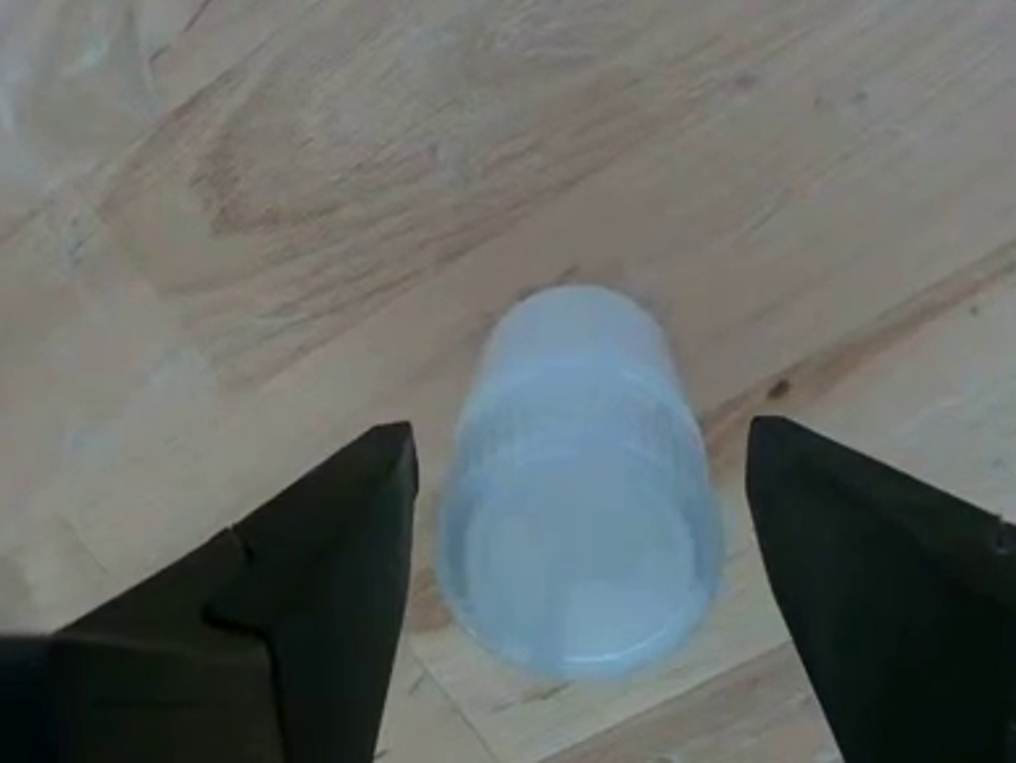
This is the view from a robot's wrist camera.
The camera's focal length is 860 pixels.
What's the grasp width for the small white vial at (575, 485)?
3 cm

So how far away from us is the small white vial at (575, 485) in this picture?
10 cm

